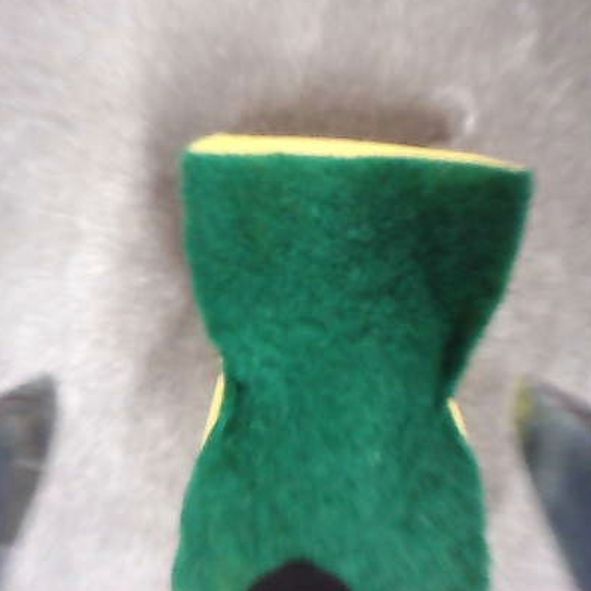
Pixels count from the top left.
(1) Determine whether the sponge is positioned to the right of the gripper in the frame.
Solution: yes
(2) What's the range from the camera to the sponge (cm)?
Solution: about 12.8 cm
